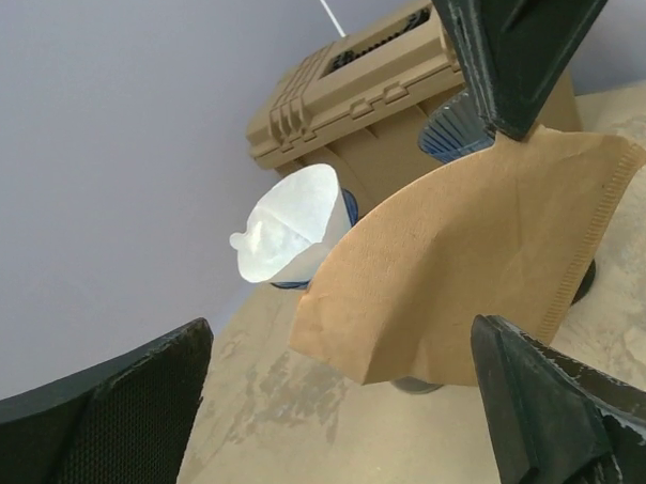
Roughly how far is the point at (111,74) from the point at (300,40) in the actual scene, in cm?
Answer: 33.9
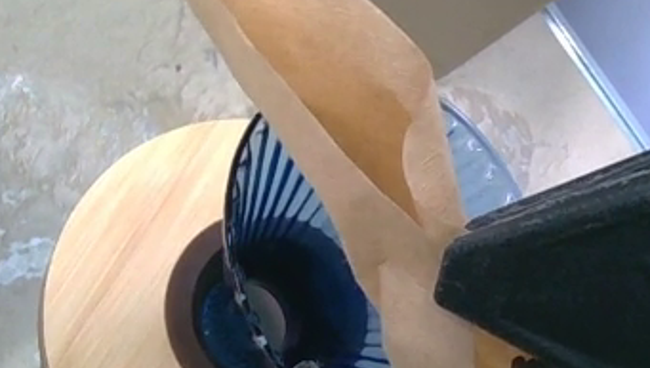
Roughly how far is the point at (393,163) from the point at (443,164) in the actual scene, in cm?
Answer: 0.8
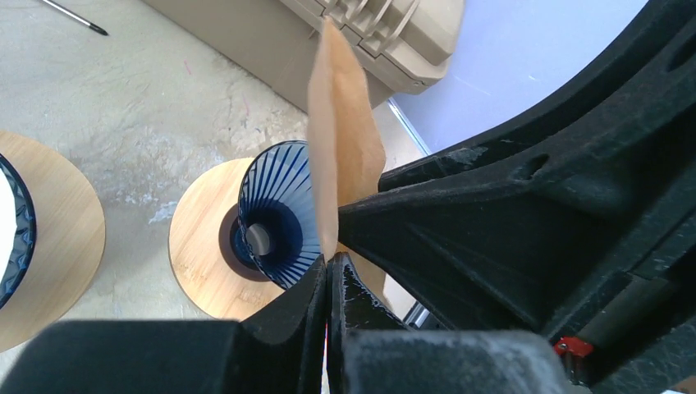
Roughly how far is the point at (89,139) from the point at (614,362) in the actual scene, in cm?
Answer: 40.5
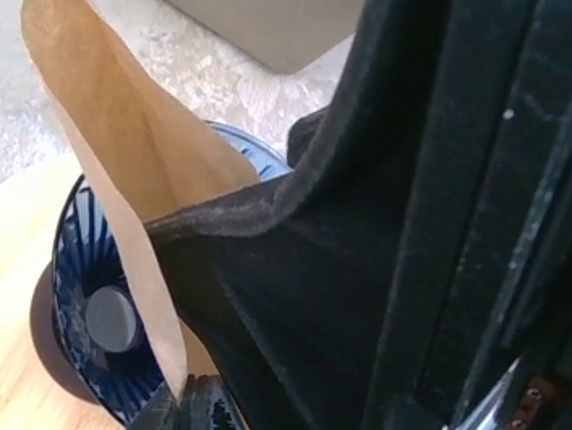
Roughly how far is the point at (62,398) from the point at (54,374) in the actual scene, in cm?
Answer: 0.8
